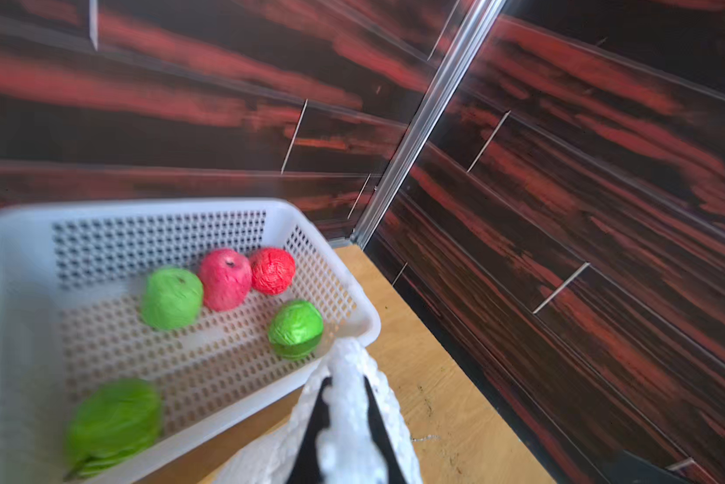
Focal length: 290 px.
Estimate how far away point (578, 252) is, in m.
0.437
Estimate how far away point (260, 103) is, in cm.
36.2
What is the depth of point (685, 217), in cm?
36.0
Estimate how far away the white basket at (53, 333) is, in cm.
28.8
